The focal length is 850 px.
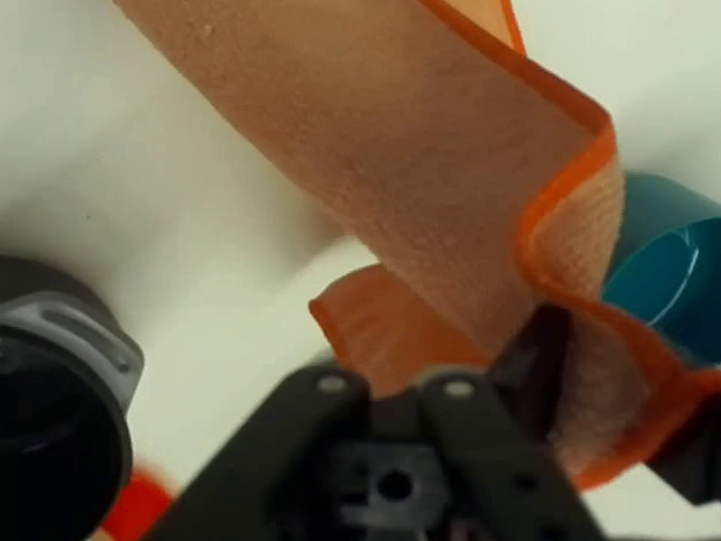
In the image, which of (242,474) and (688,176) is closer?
(242,474)

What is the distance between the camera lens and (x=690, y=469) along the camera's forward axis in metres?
0.111

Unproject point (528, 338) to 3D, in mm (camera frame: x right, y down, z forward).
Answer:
(29, 12, 144)

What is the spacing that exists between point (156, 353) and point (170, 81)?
0.131 m

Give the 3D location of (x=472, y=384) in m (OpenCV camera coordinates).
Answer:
(0.016, 0.017, 0.124)

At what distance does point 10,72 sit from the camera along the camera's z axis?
13.64 inches

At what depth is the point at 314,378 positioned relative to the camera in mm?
126

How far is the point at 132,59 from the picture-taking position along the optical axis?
35.5 centimetres

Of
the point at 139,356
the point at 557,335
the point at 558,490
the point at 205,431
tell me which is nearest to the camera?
the point at 558,490

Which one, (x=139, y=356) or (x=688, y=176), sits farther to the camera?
(x=688, y=176)

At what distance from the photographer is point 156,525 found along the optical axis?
0.326 ft

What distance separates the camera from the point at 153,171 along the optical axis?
0.376m

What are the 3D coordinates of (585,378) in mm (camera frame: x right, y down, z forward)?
(42, 20, 155)

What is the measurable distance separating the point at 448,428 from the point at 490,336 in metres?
0.064

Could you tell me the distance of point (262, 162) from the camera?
0.385 meters

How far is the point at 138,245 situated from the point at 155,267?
0.013 m

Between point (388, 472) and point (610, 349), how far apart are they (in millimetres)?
58

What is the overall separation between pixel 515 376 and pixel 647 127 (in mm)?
330

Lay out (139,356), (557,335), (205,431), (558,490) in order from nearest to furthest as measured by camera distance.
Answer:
(558,490) → (557,335) → (139,356) → (205,431)

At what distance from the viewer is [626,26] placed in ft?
1.306

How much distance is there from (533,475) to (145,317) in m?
0.328

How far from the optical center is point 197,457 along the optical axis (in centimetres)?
44.2

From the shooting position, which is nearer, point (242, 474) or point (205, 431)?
point (242, 474)
